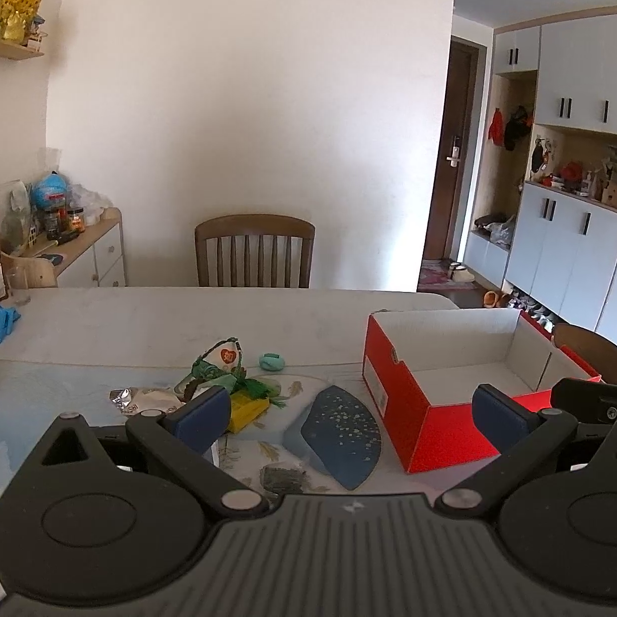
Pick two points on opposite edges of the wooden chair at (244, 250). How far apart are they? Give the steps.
Real size ≈ 44.1 cm
Opposite edges: (195, 250), (312, 251)
Size in pixels = √((312 − 195)² + (251 − 250)²) = 117 px
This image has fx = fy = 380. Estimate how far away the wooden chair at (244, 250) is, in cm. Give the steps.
Distance from the camera = focal length × real size ÷ size in pixels = 380 × 44.1 ÷ 117 = 143.2 cm
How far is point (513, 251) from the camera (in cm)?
270.7
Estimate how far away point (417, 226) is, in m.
1.603
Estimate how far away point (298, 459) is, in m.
0.410
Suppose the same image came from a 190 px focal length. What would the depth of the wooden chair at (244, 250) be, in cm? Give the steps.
Distance from the camera = focal length × real size ÷ size in pixels = 190 × 44.1 ÷ 117 = 71.6 cm
